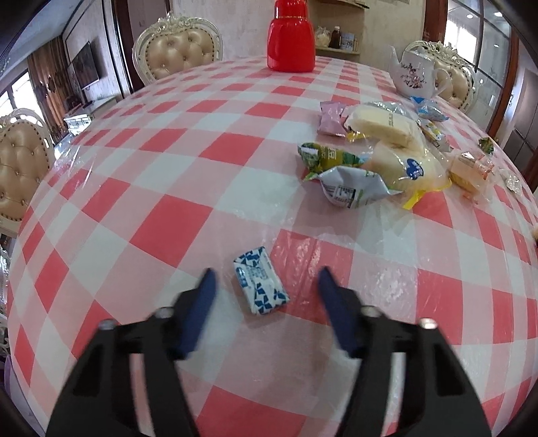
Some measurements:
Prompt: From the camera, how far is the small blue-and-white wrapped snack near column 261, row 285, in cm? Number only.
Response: 11.0

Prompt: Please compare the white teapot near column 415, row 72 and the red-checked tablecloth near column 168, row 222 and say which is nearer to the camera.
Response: red-checked tablecloth

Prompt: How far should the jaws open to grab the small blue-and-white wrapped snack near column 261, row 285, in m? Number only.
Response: 0.021

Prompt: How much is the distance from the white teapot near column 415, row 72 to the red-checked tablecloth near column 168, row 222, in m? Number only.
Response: 0.620

